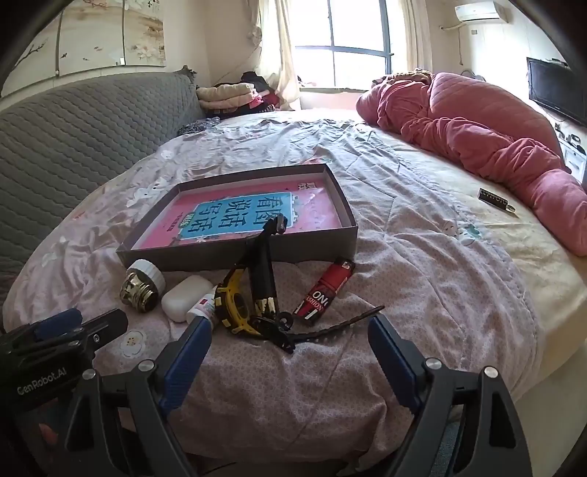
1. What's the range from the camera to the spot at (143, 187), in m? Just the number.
0.503
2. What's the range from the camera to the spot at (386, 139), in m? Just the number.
0.682
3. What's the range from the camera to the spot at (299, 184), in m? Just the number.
0.394
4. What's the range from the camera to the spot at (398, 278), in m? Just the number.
0.207
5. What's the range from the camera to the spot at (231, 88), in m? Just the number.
1.505
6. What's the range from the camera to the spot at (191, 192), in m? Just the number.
0.415
